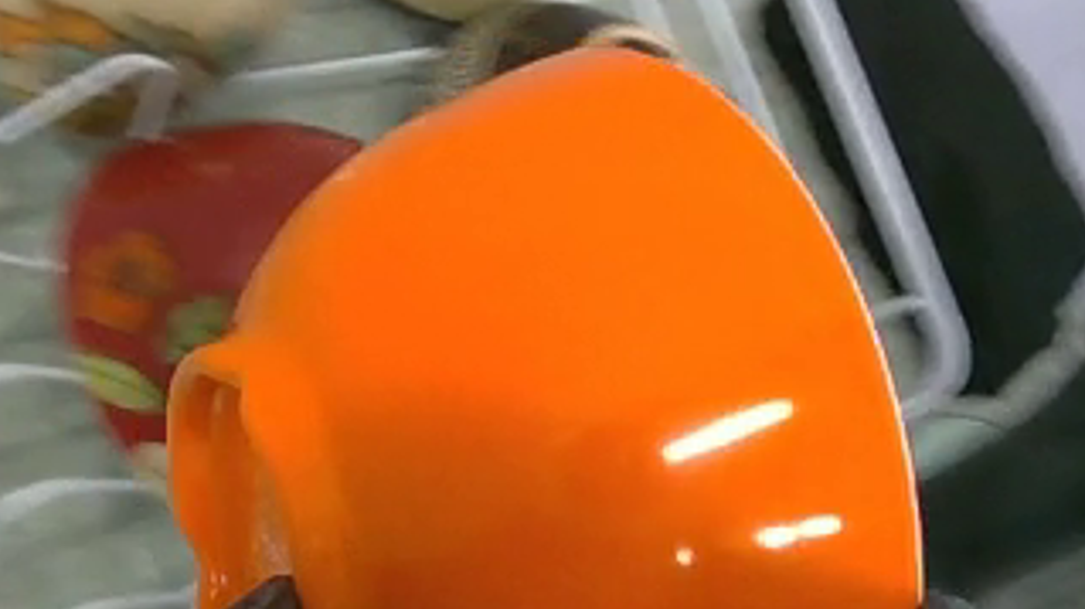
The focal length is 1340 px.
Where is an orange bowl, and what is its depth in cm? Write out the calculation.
Position in the image: (566, 484)
Edges: (301, 598), (892, 393)
Size in the image = sqrt((892 - 301)^2 + (598 - 393)^2) = 626 px
Real size: about 6.4 cm
Distance = focal length * real size / size in the image = 1340 * 6.4 / 626 = 13.7 cm
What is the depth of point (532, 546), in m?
0.133
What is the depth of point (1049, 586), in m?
0.254
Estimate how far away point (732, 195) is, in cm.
14.2
